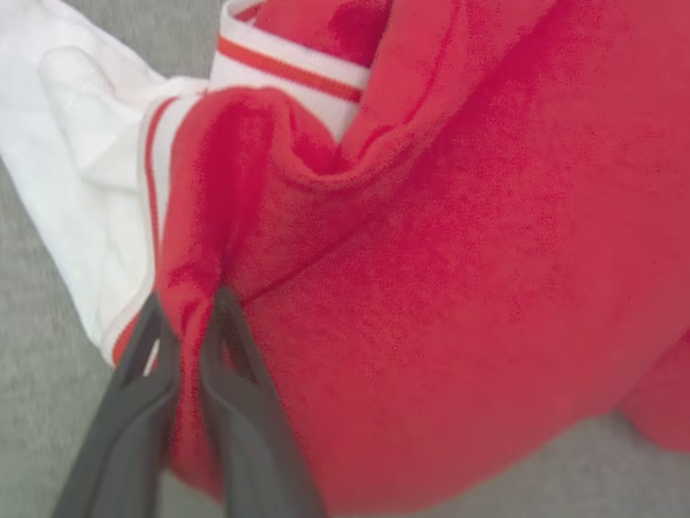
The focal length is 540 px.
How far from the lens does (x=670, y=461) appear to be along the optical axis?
16.7cm

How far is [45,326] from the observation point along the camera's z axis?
12.2 centimetres

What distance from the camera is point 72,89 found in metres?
0.126

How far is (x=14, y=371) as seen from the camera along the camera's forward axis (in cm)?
11.7

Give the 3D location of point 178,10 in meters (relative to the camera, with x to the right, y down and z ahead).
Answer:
(-0.054, -0.083, 0.169)

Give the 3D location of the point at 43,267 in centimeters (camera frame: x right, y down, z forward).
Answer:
(-7.8, 0.2, 12.7)

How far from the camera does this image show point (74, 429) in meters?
0.118

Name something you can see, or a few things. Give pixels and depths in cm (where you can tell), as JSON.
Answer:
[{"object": "garment", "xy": [507, 215]}, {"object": "white sleeve", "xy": [46, 126], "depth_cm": 13.0}]

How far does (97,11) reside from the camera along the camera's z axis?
0.529 ft

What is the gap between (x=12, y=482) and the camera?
0.111 meters

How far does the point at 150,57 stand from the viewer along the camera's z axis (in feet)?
0.523
